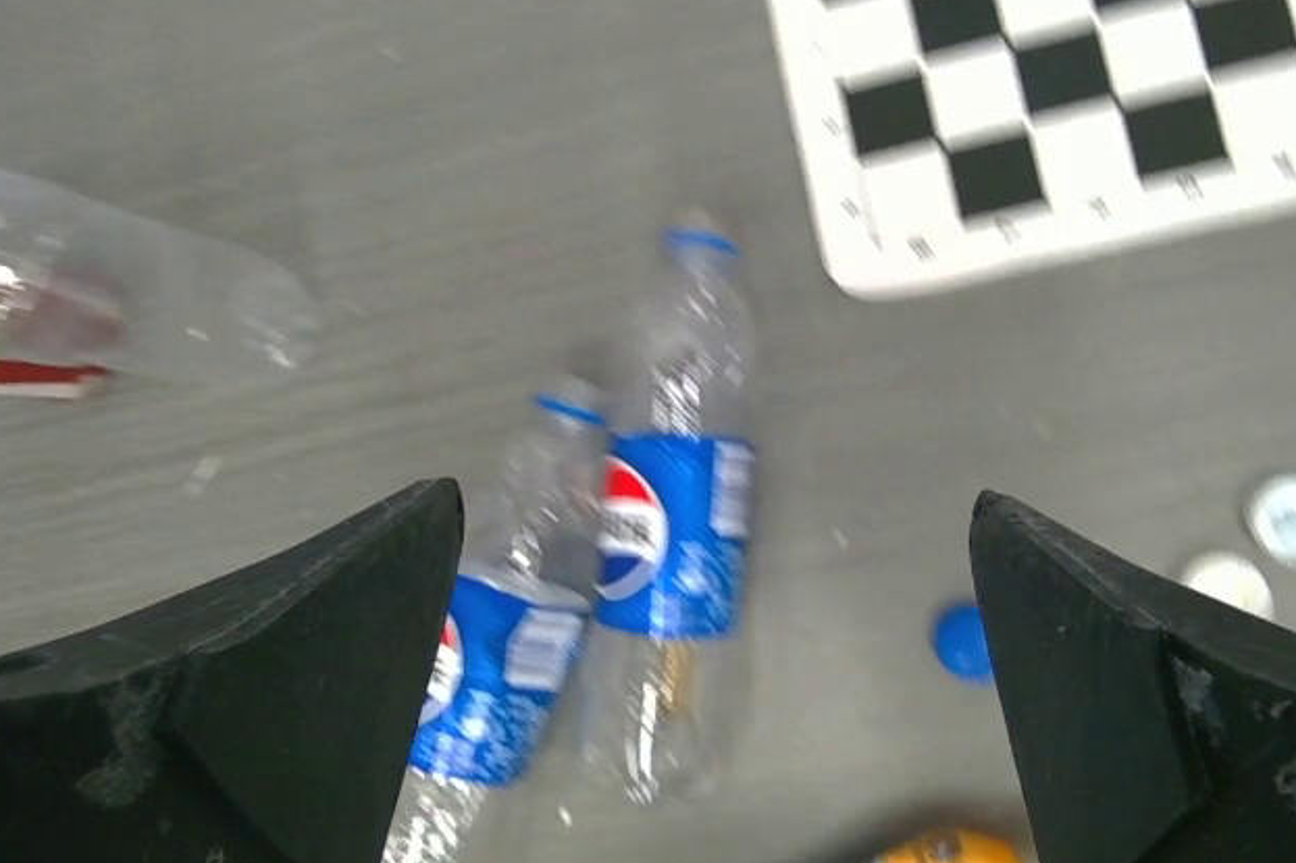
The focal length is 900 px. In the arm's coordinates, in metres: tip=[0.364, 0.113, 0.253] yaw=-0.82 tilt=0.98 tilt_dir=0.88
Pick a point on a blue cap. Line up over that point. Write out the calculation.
Blue cap: at (957, 641)
Going straight down, the gripper lands at: (825, 498)
Error right in the picture ≈ 0.054 m
Error up in the picture ≈ -0.057 m
Picture right, in the arm's axes = (cos(yaw), sin(yaw)) = (cos(-0.82), sin(-0.82)) = (0.682, -0.731)
Picture up, in the arm's axes = (-sin(yaw), cos(yaw)) = (0.731, 0.682)
Move = error right · picture right + error up · picture up = 0.054 · (0.682, -0.731) + (-0.057) · (0.731, 0.682) = (-0.005, -0.078) m
Goal = tip + move = (0.364, 0.113) + (-0.005, -0.078) = (0.359, 0.035) m
Length of the move = √((-0.005)² + (-0.078)²) = 0.078 m
Lined up to begin with (within 0.02 m)? 0.078 ≥ 0.02, so no
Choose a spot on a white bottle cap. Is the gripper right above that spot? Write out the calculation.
White bottle cap: at (1294, 516)
Going straight down, the gripper lands at: (825, 498)
Error right in the picture ≈ 0.183 m
Error up in the picture ≈ -0.006 m
Picture right, in the arm's axes = (cos(yaw), sin(yaw)) = (cos(-0.82), sin(-0.82)) = (0.682, -0.731)
Picture up, in the arm's axes = (-sin(yaw), cos(yaw)) = (0.731, 0.682)
Move = error right · picture right + error up · picture up = 0.183 · (0.682, -0.731) + (-0.006) · (0.731, 0.682) = (0.120, -0.138) m
Goal = tip + move = (0.364, 0.113) + (0.120, -0.138) = (0.484, -0.025) m
Length of the move = √(0.120² + (-0.138)²) = 0.183 m
Lined up (within 0.02 m)? 0.183 ≥ 0.02, so no
